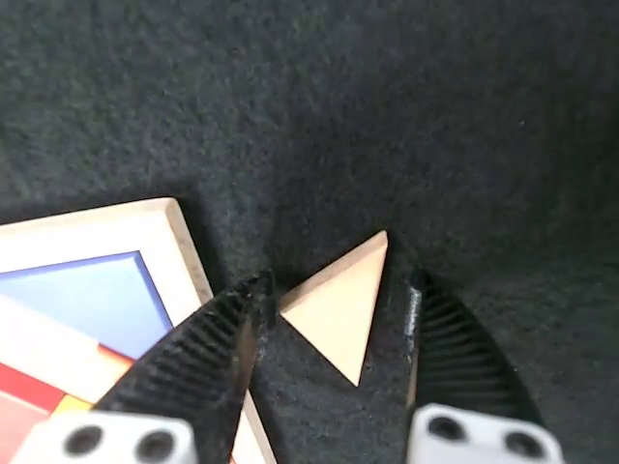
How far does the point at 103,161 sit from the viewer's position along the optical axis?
0.108 m

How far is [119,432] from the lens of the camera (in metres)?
0.074

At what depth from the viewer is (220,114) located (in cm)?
10.1

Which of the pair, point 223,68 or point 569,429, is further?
point 569,429

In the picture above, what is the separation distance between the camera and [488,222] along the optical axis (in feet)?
0.366

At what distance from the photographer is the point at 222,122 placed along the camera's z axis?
102 millimetres

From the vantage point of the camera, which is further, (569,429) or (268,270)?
(569,429)

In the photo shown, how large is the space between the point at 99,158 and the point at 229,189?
32 millimetres

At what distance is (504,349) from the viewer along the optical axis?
132 millimetres

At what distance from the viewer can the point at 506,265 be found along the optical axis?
4.63 inches

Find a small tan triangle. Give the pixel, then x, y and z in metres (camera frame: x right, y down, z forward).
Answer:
[340,307], at (0.010, 0.022, 0.118)

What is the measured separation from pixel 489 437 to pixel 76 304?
0.105m

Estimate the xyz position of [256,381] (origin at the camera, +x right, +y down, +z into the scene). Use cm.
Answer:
(-1.5, 5.0, 14.2)

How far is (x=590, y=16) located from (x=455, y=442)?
3.39 inches

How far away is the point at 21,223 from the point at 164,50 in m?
0.062

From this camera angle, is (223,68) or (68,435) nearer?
(68,435)

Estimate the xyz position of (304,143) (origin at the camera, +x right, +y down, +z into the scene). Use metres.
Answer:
(0.000, -0.019, 0.103)

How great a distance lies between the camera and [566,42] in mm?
91
